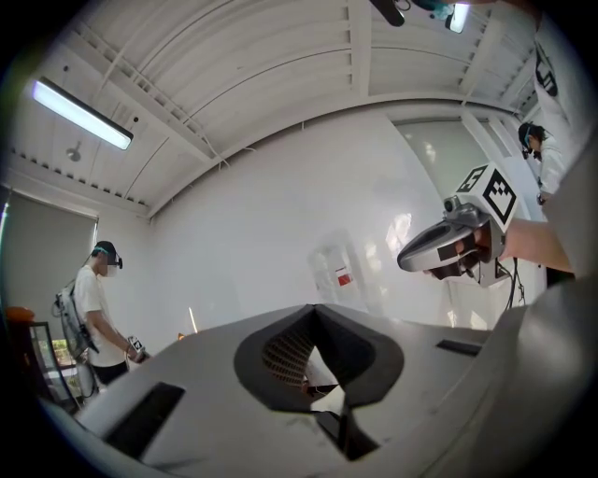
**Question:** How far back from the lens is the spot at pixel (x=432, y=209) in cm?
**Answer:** 94.4

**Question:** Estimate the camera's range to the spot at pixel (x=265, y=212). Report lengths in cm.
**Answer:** 129.1

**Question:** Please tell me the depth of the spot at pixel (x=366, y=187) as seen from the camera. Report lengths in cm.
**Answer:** 110.8

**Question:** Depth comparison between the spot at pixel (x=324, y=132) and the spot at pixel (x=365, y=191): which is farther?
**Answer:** spot at pixel (x=324, y=132)

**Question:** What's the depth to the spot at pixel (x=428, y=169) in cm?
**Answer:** 108.3

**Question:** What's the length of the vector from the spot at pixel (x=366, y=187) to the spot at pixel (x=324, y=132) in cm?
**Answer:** 79.4

